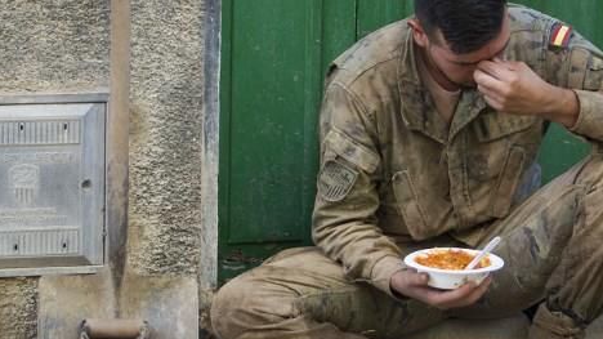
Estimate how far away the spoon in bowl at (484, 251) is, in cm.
503.5
